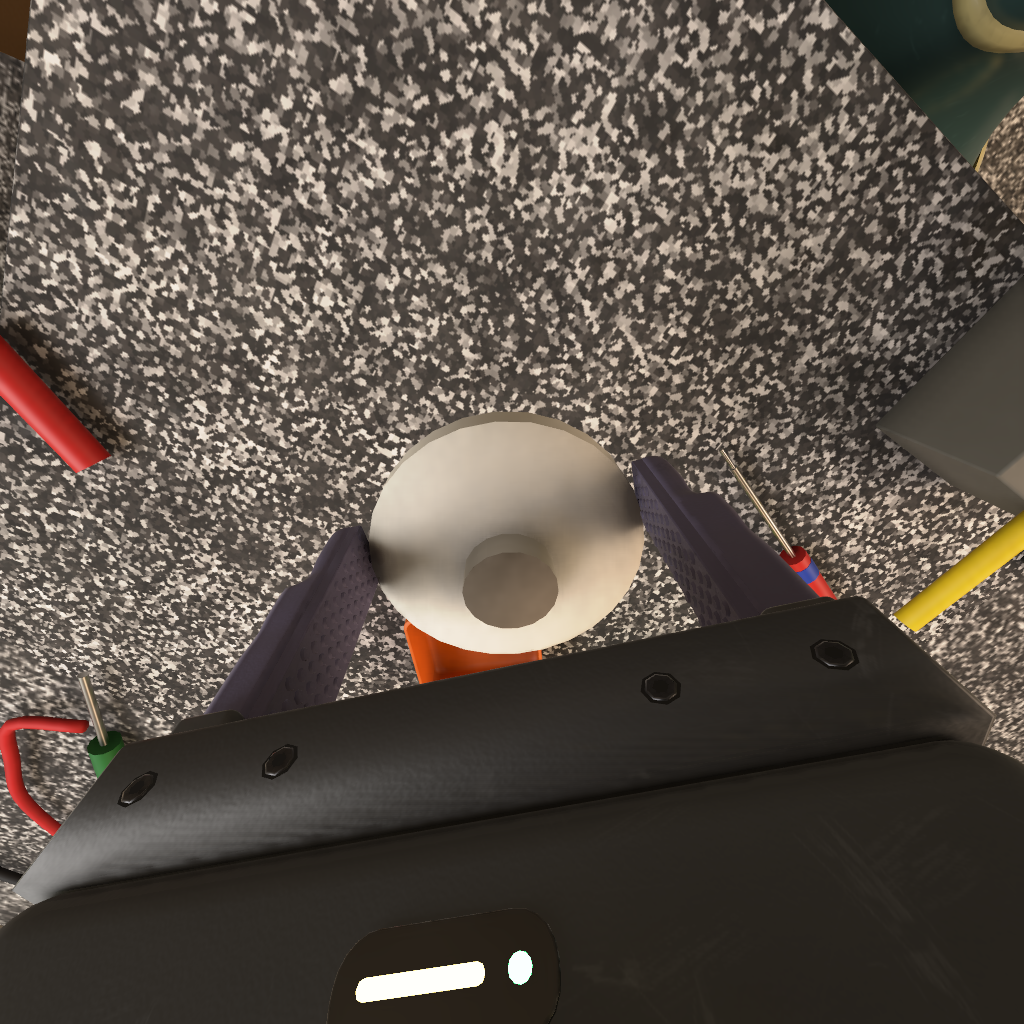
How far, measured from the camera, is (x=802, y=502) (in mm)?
389

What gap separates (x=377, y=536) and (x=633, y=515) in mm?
80

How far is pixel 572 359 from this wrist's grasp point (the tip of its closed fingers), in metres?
0.212

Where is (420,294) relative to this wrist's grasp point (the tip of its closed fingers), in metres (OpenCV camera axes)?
(-0.057, -0.146, 0.151)

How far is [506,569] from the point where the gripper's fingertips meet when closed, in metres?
0.027

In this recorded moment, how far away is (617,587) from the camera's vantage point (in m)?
0.152

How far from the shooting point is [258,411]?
1.105ft

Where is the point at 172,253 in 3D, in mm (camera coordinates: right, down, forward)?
(-213, -162, 288)

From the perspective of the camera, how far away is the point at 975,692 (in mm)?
511

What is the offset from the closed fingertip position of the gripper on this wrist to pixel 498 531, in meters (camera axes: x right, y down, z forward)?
(0.000, 0.003, -0.017)

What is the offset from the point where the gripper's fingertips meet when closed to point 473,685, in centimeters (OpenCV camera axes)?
(-0.1, 2.2, -8.9)

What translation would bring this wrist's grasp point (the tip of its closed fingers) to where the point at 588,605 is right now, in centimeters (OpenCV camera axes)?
(3.0, 2.9, 0.1)

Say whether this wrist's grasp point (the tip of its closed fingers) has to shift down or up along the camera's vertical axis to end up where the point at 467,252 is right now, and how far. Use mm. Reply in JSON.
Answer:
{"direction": "up", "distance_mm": 168}

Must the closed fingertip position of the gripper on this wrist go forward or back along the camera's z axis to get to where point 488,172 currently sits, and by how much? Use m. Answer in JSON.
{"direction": "forward", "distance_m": 0.122}

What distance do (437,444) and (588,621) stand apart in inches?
3.12

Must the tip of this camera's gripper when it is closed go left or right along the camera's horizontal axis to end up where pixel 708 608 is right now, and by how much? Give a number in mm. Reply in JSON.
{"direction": "right", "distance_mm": 45}

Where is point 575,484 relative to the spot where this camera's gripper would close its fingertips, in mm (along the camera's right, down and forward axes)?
(22, -10, -20)

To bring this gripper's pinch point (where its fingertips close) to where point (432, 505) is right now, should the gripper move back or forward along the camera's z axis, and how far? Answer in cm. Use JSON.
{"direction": "back", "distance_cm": 1.9}

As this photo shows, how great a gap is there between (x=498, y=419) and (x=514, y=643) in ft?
0.257

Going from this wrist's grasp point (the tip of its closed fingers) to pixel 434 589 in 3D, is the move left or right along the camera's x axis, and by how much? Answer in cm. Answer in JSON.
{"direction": "left", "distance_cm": 2.1}
